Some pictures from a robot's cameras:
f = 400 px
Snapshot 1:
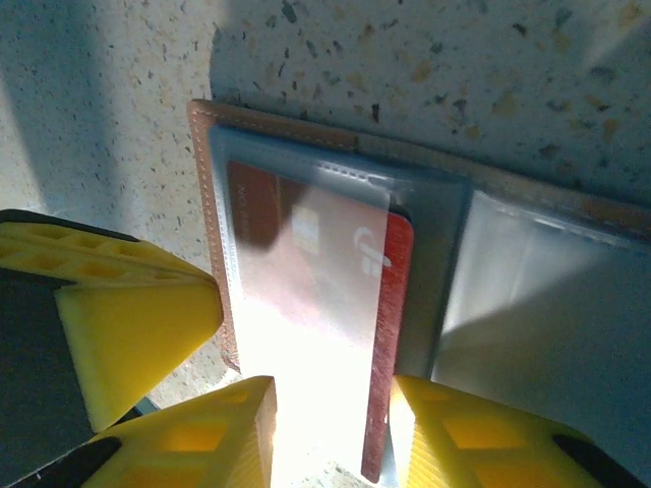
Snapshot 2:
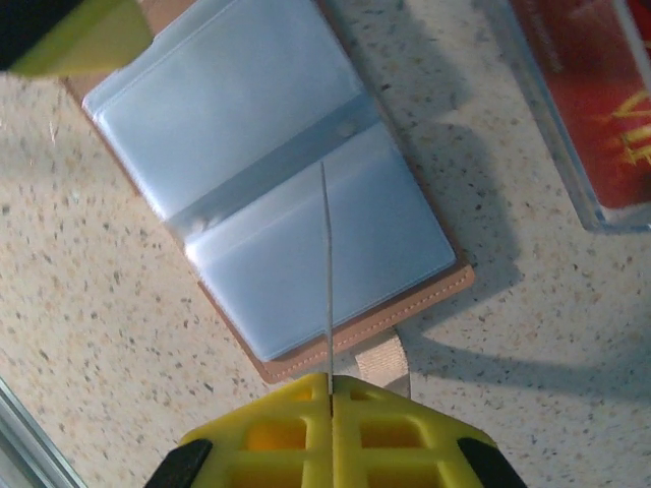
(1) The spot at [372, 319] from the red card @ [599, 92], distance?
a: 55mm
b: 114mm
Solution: b
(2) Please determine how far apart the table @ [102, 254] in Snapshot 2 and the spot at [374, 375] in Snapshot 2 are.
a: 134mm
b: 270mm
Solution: a
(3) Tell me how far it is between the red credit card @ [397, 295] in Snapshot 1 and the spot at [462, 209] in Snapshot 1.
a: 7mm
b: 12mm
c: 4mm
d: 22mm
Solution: d
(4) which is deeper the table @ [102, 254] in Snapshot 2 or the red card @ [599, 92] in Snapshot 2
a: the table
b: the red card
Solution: a
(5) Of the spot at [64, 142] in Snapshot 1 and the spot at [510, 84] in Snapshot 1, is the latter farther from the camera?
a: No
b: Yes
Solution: a
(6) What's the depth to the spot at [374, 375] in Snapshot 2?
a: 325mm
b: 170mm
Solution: b
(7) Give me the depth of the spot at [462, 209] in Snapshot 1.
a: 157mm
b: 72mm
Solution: b
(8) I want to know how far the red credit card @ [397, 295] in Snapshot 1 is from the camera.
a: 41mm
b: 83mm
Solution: b
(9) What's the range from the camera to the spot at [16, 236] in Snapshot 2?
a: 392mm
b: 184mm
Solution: b
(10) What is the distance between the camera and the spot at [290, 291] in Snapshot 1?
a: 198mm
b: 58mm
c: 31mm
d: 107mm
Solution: d
